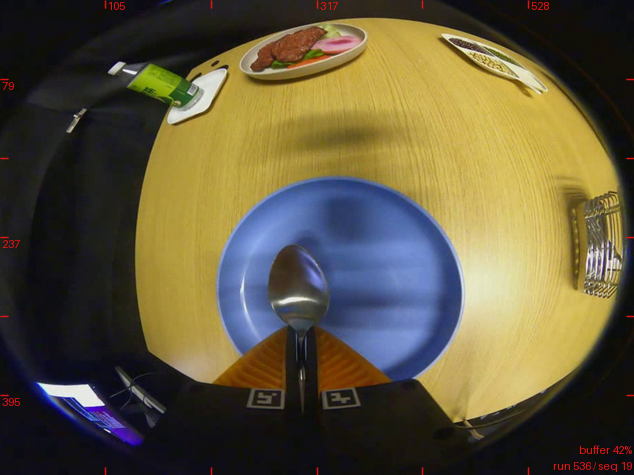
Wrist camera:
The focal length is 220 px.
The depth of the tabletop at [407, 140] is 17.3 cm.
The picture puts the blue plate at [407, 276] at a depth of 15.8 cm.
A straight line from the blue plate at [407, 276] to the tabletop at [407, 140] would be 13.6 cm long.
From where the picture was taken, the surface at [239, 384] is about 7.1 cm away.
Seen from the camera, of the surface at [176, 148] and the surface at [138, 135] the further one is the surface at [138, 135].
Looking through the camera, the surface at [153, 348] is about 30.1 cm away.
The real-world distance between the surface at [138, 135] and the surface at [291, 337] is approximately 86.8 cm.
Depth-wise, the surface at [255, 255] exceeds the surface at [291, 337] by 8.5 cm.
